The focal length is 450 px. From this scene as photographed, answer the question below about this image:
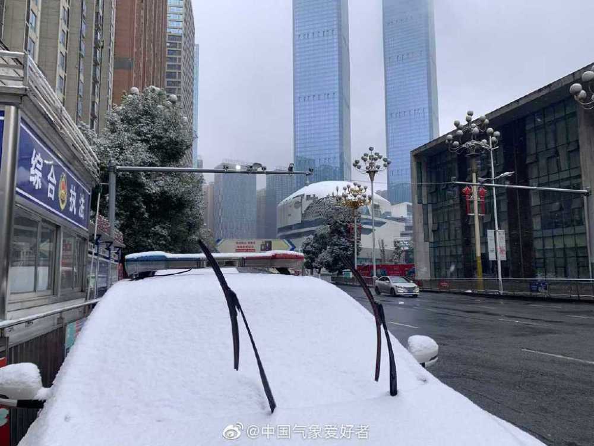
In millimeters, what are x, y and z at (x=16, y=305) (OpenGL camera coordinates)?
(-3096, -914, -4930)

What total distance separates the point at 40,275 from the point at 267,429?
521cm

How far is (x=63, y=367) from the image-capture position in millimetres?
2217

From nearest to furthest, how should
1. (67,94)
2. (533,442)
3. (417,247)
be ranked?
(533,442) → (67,94) → (417,247)

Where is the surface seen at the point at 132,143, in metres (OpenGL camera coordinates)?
(-8.53, 4.14, -23.14)

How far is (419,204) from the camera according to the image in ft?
169

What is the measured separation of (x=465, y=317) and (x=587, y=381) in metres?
9.54

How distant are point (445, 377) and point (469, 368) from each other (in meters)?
0.88

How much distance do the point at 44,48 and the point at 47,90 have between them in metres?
36.4

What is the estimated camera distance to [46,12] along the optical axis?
3488 cm

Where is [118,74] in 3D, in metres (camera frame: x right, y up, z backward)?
(-22.67, 18.89, -56.75)

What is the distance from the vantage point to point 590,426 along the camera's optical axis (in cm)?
463

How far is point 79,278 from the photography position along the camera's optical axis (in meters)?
8.24

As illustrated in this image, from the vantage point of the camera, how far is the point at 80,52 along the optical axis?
3984 centimetres

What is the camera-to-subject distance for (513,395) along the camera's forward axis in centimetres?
584

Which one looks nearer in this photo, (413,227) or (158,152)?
(158,152)

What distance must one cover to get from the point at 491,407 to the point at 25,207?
5.85 metres

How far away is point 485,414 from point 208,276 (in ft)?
6.42

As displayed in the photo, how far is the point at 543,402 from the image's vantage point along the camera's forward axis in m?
5.50

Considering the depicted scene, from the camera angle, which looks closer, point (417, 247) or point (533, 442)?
point (533, 442)

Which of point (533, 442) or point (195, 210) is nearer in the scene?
point (533, 442)

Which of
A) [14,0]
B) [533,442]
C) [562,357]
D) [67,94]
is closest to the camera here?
[533,442]

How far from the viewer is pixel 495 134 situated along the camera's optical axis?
31.2 m
